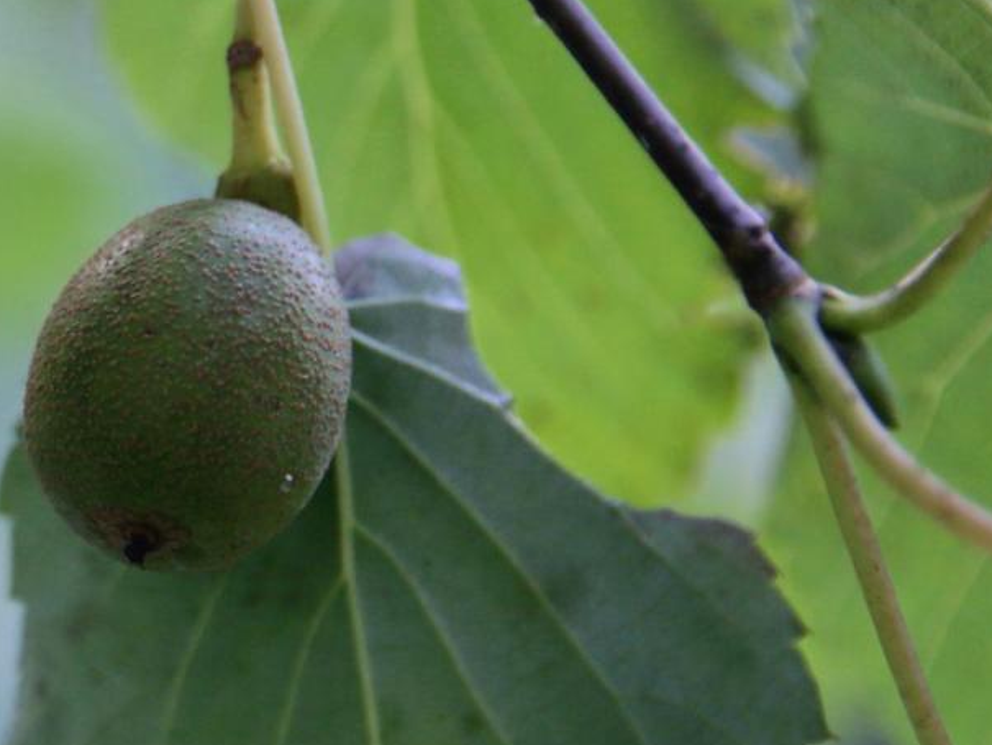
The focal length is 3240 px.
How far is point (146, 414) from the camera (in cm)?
26.3
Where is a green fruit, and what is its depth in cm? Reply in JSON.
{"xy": [192, 383], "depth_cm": 26.4}
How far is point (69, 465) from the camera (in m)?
0.265
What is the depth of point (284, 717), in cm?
30.3
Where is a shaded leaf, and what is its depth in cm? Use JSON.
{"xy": [463, 30], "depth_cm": 37.0}
